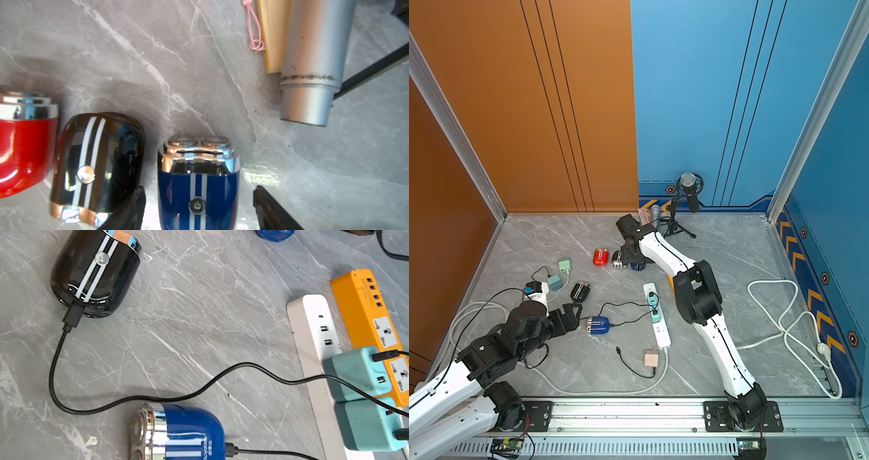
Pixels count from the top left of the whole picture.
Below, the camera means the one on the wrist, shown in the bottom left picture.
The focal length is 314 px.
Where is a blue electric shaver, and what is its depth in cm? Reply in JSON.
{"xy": [177, 449], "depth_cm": 21.2}
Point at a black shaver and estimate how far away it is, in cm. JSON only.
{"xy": [95, 270], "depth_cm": 22.7}
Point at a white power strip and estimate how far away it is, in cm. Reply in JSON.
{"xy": [308, 322], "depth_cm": 33.2}
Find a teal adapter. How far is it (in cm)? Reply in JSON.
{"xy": [370, 426], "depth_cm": 27.6}
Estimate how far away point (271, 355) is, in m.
0.325
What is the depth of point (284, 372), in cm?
32.7
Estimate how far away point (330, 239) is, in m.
0.447
